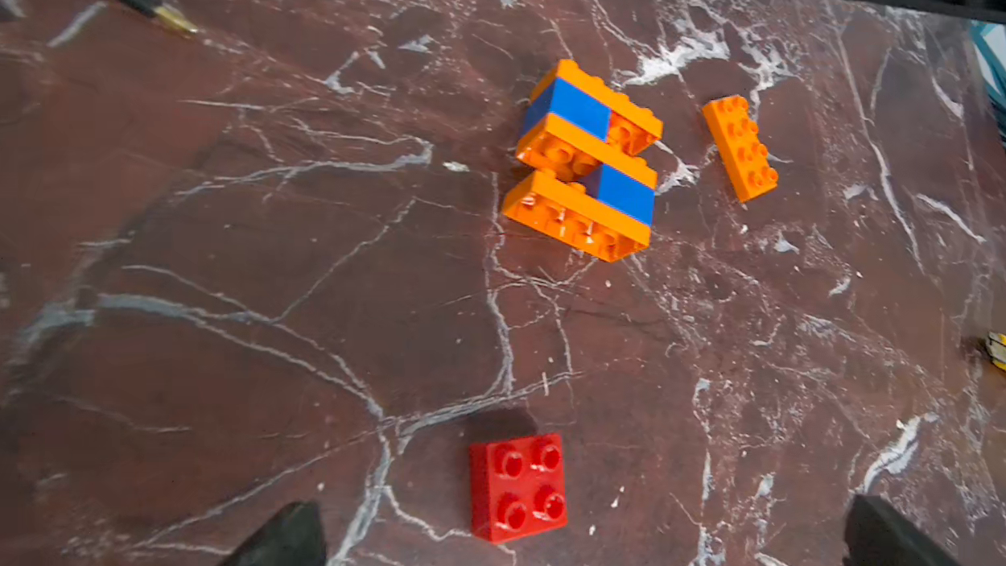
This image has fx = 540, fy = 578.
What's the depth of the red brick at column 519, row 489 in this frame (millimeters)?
202 mm
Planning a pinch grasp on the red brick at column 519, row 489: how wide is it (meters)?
0.036 m
